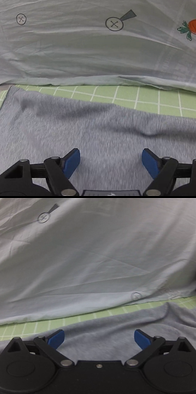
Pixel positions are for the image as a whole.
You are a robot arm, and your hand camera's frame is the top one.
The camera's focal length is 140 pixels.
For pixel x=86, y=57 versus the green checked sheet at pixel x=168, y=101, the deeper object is pixel x=86, y=57.
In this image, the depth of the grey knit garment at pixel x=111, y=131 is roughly 0.17 m.
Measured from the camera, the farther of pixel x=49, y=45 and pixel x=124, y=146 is pixel x=49, y=45.
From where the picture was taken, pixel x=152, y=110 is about 0.19 m away.
